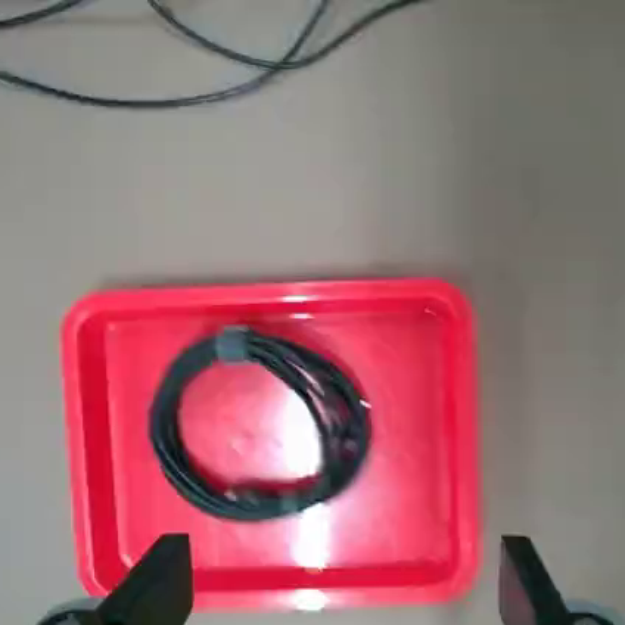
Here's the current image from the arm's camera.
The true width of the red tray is 32.1 centimeters.
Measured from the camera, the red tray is 48.8 centimeters away.
